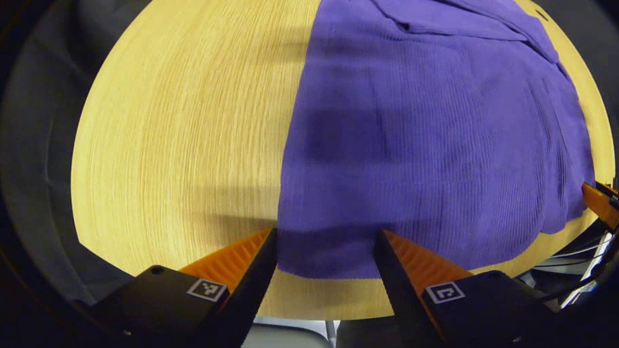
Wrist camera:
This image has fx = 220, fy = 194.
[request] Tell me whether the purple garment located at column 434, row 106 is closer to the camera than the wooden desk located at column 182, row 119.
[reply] yes
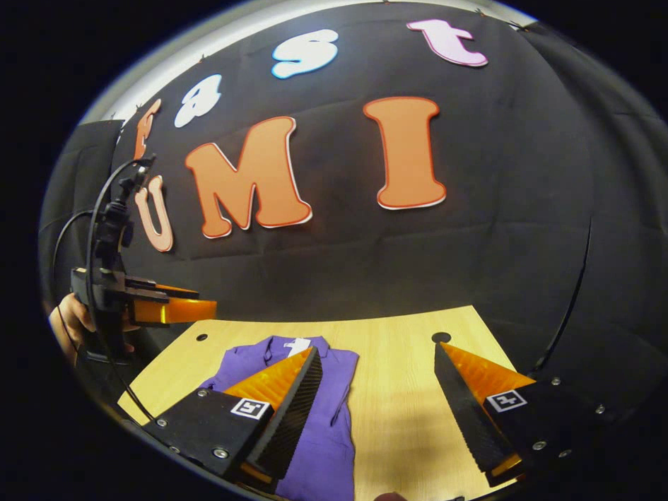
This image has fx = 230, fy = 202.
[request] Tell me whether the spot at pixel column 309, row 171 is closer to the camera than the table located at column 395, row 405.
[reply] no
